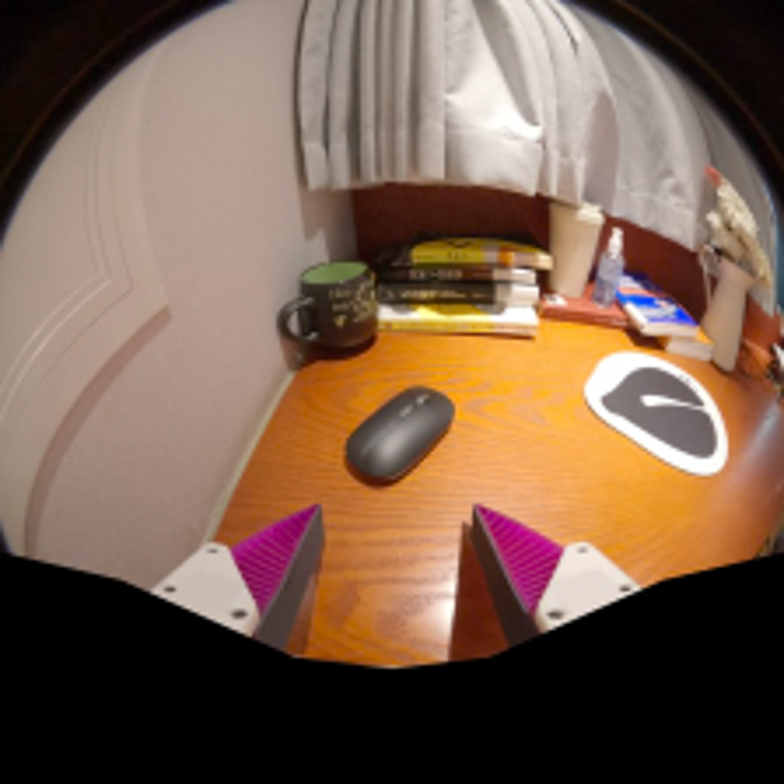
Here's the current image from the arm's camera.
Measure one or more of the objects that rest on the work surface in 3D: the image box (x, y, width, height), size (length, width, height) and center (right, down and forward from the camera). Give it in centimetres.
black computer mouse: [346, 385, 109, 98]; [9.8, 5.0, 2.9]; [0.9, 3.8, 25.3] cm

